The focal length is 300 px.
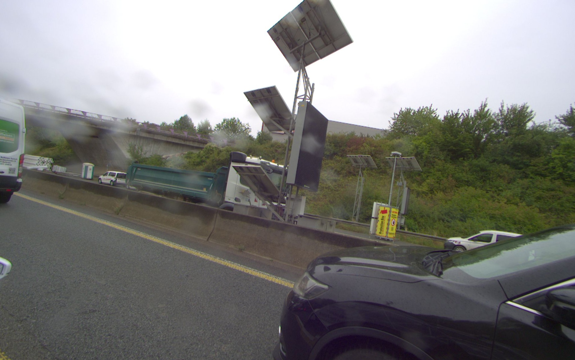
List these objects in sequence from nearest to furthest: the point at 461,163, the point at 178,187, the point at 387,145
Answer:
the point at 178,187 → the point at 461,163 → the point at 387,145

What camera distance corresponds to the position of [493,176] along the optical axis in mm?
28334

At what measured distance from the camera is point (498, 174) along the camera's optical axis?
1121 inches

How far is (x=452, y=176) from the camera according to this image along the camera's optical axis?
29.2m

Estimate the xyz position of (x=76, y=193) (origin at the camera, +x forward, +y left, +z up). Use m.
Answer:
(11.08, 7.94, -0.19)

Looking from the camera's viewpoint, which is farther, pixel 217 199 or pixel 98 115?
pixel 98 115

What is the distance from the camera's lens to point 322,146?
8389mm

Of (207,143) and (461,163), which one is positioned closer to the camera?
(461,163)

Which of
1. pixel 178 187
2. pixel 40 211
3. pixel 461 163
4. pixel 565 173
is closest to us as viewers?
pixel 40 211

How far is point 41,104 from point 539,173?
67757 mm

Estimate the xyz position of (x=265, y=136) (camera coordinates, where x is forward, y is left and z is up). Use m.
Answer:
(70.05, 5.54, 11.67)

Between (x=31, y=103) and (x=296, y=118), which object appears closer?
(x=296, y=118)

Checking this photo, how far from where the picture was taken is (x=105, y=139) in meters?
51.0

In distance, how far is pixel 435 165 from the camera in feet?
103

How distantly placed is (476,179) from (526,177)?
14.7ft

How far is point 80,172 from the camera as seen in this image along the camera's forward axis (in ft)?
154

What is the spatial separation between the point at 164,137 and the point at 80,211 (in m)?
43.9

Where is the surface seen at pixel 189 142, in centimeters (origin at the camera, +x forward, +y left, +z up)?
(4998, 1688, 738)

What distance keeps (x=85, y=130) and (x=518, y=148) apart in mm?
62845

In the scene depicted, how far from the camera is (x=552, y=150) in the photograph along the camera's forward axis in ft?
90.3

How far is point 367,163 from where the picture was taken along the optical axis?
26.0 m

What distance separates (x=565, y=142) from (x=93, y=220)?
3508 centimetres

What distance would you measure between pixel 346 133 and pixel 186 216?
128ft
